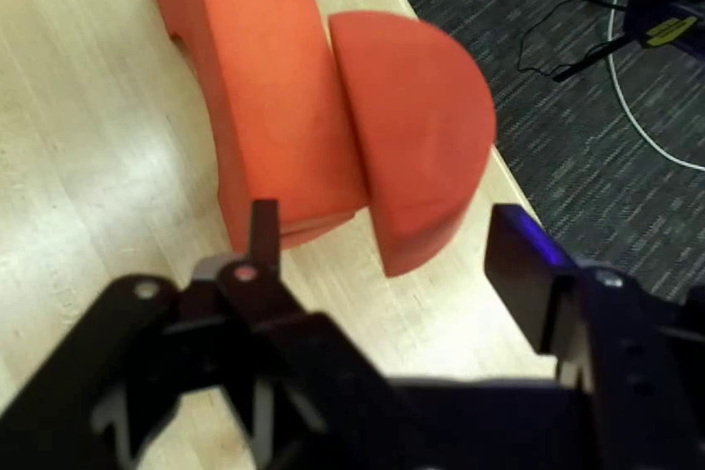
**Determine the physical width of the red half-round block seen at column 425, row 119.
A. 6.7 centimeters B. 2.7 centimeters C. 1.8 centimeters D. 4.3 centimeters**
D.

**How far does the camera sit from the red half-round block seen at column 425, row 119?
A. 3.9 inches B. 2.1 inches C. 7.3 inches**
C.

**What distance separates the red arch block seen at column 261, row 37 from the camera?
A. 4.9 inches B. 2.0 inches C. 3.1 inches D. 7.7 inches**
D.

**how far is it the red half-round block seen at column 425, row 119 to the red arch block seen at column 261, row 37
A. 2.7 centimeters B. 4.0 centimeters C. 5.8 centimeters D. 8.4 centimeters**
C.

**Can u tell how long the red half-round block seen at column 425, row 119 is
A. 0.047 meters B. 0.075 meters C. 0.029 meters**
B.

